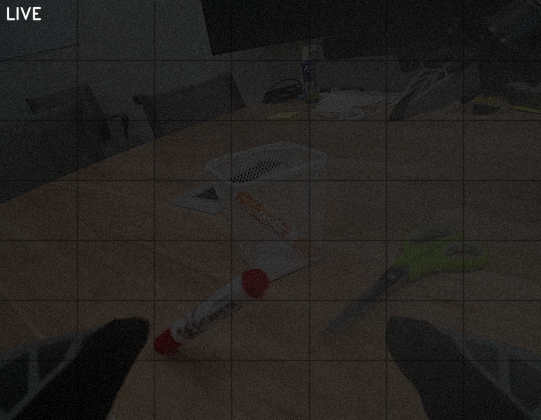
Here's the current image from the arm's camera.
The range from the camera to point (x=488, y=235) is 0.365 m.
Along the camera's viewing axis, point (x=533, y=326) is 0.248 m out.
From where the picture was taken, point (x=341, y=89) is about 1.391 m away.
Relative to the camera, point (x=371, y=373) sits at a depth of 0.240 m.
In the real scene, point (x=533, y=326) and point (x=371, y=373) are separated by 0.132 m, point to point.
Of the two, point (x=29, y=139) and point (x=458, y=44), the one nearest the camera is point (x=458, y=44).
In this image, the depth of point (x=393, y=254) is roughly 0.364 m.
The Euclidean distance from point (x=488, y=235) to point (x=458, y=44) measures 0.197 m.
